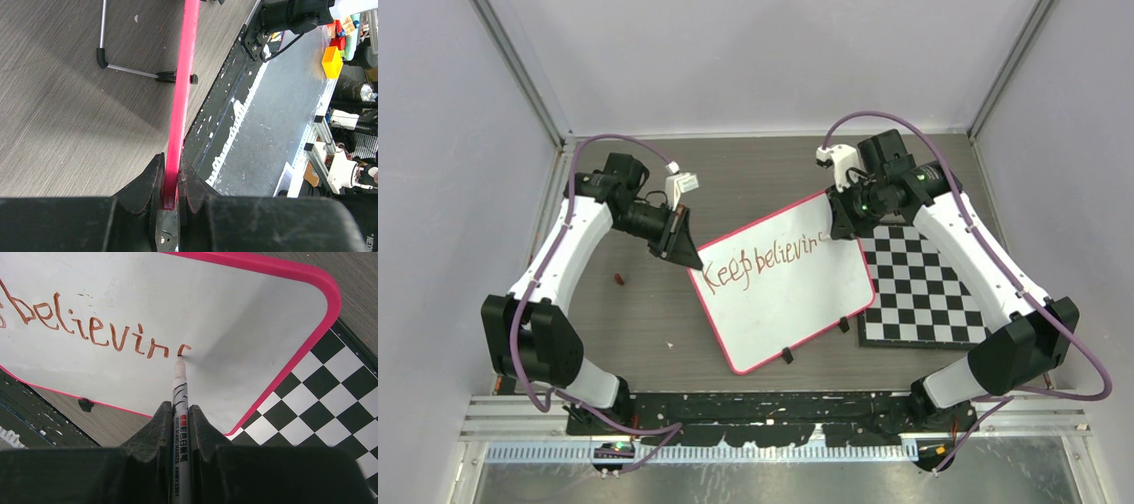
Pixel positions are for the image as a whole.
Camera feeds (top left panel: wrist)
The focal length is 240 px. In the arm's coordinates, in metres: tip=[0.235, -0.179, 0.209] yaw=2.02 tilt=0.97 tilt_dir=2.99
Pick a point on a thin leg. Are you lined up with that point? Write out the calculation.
Thin leg: at (132, 71)
Going straight down, the gripper lands at: (74, 131)
Error right in the image ≈ 0.084 m
Error up in the image ≈ 0.082 m
Image right, in the arm's axes = (cos(yaw), sin(yaw)) = (cos(2.02), sin(2.02)) = (-0.434, 0.901)
Image up, in the arm's axes = (-sin(yaw), cos(yaw)) = (-0.901, -0.434)
Move = error right × image right + error up × image up = 0.084 × (-0.434, 0.901) + 0.082 × (-0.901, -0.434) = (-0.110, 0.040) m
Goal = tip + move = (0.235, -0.179) + (-0.110, 0.040) = (0.125, -0.139) m
Distance to move = √((-0.110)² + 0.040²) = 0.117 m
Lined up (within 0.02 m)? 0.117 ≥ 0.02, so no
